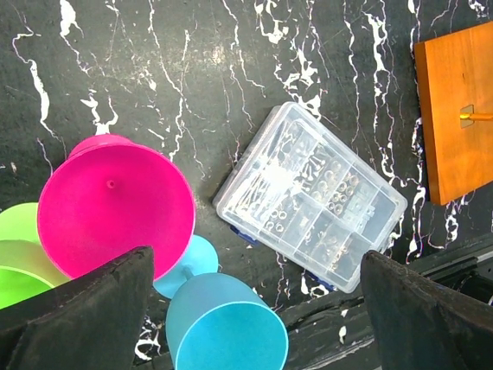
After turning the image a quarter turn counterclockwise, would the blue cup at (x=226, y=332) sit above or below the pink cup at (x=116, y=200)?
A: below
B: above
B
If the arm jogs its gripper a bit to the left in the camera image, does that move it toward or away from the pink cup at (x=116, y=200)?
A: toward
B: away from
A
Which side of the photo, top or bottom, should a crop start from so that the blue cup at (x=226, y=332) disappears before the pink cup at (x=116, y=200)?
A: top
B: bottom
B
